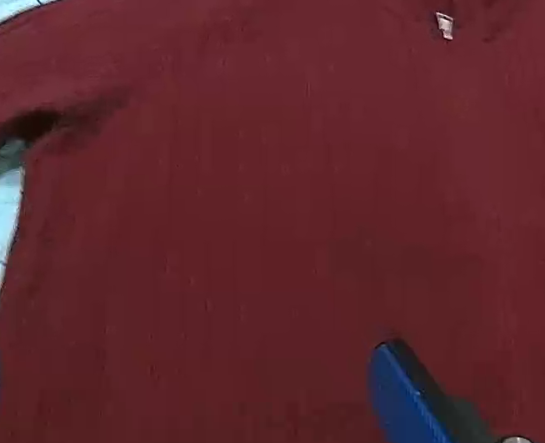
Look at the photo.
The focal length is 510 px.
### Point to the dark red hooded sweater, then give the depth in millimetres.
(318, 226), 202 millimetres

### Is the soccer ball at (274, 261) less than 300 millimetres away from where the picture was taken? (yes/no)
Not in frame.

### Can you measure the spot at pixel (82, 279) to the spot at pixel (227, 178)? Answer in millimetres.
71 millimetres.

